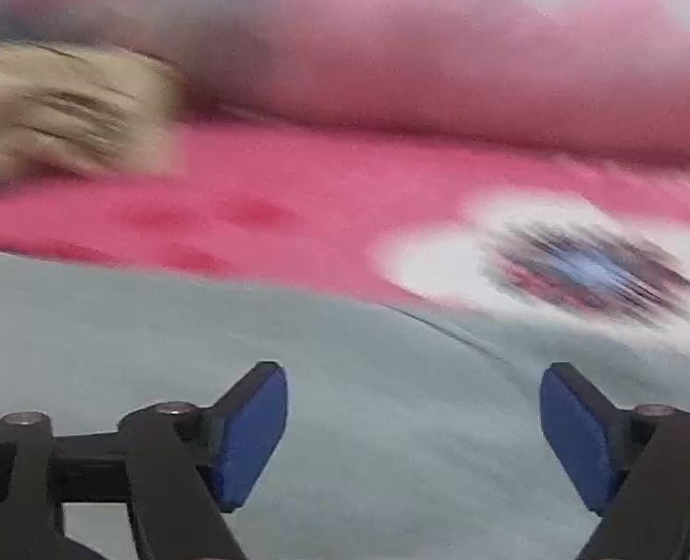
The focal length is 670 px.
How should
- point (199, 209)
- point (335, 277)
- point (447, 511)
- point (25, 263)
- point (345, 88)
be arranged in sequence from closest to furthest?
point (447, 511) → point (25, 263) → point (335, 277) → point (199, 209) → point (345, 88)

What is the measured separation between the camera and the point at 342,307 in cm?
30.1

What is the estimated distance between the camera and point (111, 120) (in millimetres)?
522

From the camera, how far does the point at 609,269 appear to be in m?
0.429

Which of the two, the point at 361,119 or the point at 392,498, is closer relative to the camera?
the point at 392,498

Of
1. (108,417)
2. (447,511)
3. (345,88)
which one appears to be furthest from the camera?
(345,88)

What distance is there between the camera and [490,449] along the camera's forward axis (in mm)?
231

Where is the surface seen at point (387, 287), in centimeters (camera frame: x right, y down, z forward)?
(2.5, 0.4, 40.4)

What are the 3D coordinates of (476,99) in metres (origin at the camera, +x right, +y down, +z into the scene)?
(0.116, -0.161, 0.586)

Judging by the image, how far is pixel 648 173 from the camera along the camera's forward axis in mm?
588

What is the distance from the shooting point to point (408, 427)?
0.794 ft

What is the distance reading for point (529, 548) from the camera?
0.183m

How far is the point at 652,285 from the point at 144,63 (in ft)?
1.645

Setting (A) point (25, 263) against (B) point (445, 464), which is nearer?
(B) point (445, 464)

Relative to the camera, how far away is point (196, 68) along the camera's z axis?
640 millimetres

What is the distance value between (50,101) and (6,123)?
42mm

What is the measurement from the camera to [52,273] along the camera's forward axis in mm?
326

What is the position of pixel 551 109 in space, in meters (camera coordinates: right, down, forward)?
(0.184, -0.152, 0.579)

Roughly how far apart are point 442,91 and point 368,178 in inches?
4.51

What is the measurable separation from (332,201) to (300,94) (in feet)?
0.529

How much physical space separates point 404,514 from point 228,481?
0.127m

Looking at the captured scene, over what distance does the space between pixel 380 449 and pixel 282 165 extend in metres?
0.381

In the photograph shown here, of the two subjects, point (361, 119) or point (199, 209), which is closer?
point (199, 209)
